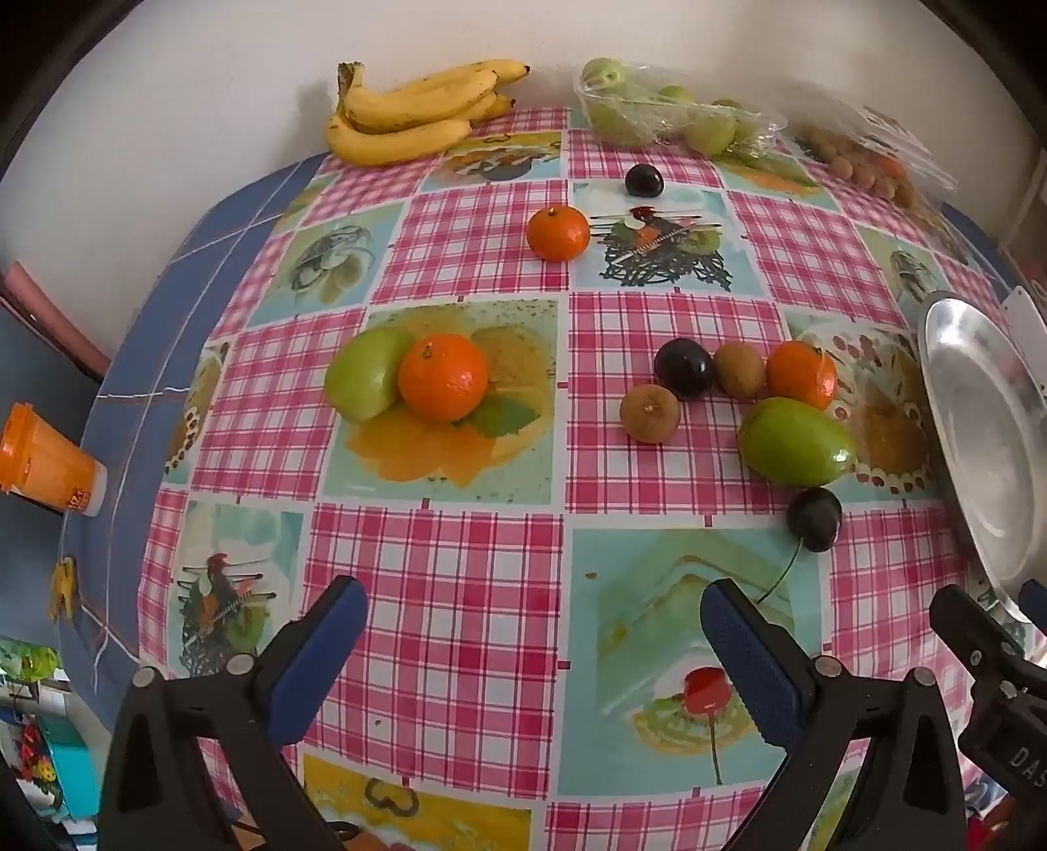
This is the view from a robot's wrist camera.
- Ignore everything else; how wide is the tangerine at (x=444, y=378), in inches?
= 1.6
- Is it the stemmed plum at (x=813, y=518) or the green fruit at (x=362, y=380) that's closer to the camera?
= stemmed plum
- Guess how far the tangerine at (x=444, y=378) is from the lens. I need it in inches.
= 6.5
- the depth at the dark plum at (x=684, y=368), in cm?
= 16.2
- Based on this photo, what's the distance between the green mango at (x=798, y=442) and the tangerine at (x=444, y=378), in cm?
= 14.8
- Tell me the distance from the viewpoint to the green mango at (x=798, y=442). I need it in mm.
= 134
